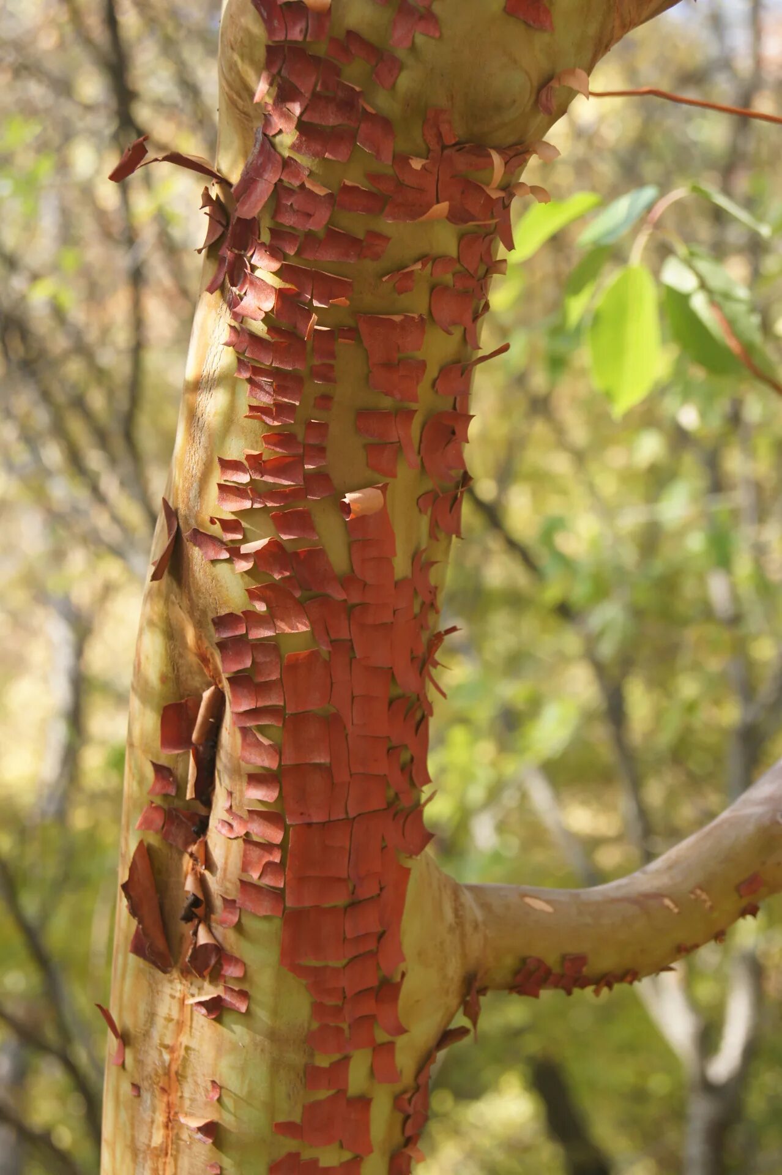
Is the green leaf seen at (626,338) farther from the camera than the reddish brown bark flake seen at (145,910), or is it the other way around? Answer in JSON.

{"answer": "green leaf"}

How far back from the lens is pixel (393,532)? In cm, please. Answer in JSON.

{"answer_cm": 52.6}

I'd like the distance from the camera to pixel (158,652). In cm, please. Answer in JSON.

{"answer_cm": 54.3}

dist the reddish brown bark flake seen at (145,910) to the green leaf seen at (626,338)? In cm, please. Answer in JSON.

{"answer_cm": 39.1}

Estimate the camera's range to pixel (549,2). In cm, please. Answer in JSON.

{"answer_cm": 49.8}

